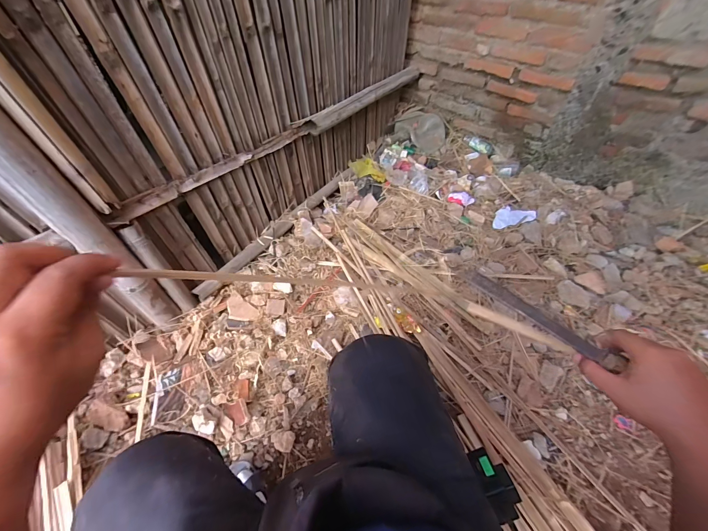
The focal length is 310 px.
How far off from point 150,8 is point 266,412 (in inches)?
37.18

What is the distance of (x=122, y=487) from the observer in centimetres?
38.5

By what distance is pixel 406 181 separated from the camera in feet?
4.488

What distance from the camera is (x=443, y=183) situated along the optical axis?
1355 mm

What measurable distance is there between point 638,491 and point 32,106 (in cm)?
145.2

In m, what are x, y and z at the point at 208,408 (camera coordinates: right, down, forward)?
(-0.376, 0.369, 0.789)

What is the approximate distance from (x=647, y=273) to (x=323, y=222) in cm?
113.7

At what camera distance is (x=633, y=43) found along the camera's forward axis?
1094 mm

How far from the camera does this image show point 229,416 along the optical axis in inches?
31.07

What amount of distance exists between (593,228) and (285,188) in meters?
1.194

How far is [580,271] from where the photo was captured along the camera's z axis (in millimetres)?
1042

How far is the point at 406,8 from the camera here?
4.221 feet

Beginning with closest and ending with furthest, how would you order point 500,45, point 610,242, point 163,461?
point 163,461, point 610,242, point 500,45

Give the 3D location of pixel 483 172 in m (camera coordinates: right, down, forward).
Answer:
(0.597, -0.432, 1.417)

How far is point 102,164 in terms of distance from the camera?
2.162ft

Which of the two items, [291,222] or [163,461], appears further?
[291,222]

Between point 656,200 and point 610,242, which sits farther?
point 656,200

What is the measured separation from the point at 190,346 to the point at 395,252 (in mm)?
713

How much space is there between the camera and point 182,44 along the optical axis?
2.272 ft

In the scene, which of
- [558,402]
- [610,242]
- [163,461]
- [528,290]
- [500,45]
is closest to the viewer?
[163,461]

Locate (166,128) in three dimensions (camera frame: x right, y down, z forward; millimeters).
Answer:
(-450, -329, 733)

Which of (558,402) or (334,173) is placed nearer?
(558,402)

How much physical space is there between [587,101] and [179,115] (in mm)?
1457
